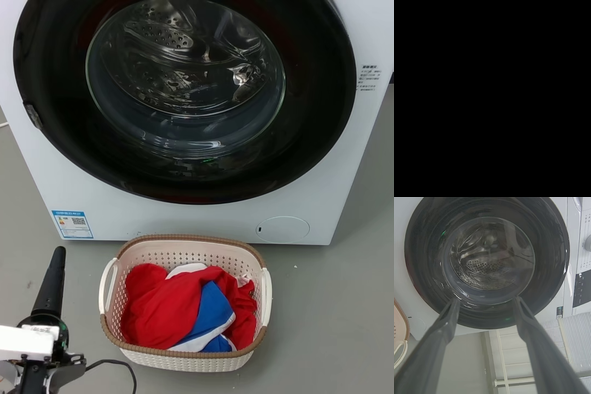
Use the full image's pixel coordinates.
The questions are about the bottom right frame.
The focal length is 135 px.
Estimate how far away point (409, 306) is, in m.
0.540
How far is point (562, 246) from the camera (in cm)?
37.6
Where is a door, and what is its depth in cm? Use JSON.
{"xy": [421, 251], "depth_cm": 39.1}
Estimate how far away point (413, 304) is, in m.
0.533
